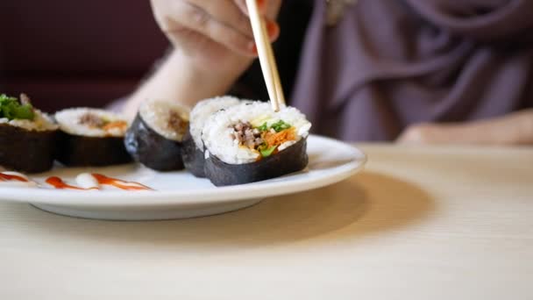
Q1. From the camera's viewpoint, is point (94, 163) closer in than point (260, 146)?
A1. No

Q2. Please tell me the depth of the sushi roll at pixel (254, 143) as seen from the camera.
A2. Seen from the camera, the sushi roll at pixel (254, 143) lies at a depth of 337 mm.

Q3. Please estimate how far the sushi roll at pixel (254, 143) lies from the nori seaweed wrapper at pixel (258, 167).
A3. The direct distance between the sushi roll at pixel (254, 143) and the nori seaweed wrapper at pixel (258, 167) works out to 12 mm.

